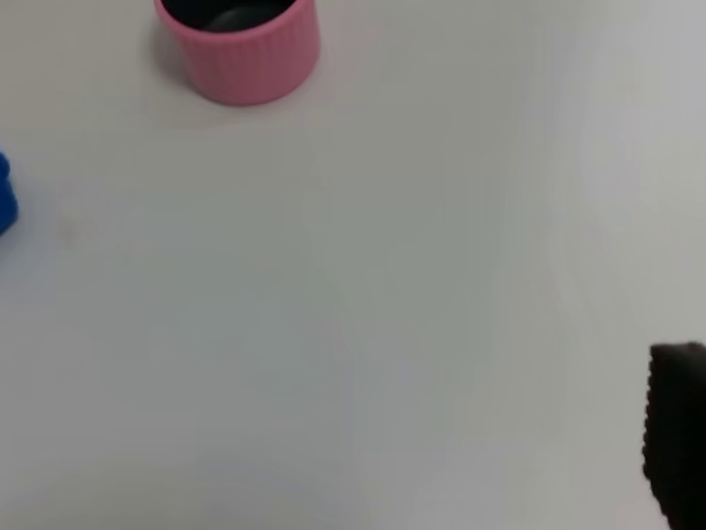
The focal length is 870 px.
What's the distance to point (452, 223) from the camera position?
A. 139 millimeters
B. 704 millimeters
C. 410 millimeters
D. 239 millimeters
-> C. 410 millimeters
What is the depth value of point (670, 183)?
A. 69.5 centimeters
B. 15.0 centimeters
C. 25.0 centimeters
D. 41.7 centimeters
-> D. 41.7 centimeters
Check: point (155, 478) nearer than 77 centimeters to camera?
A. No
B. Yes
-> B. Yes
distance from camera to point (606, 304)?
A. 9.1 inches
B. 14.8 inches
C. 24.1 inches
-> B. 14.8 inches
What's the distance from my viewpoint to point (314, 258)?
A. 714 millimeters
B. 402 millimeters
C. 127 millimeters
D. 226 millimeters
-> B. 402 millimeters
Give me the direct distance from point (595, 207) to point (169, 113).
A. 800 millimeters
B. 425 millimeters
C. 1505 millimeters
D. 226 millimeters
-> D. 226 millimeters
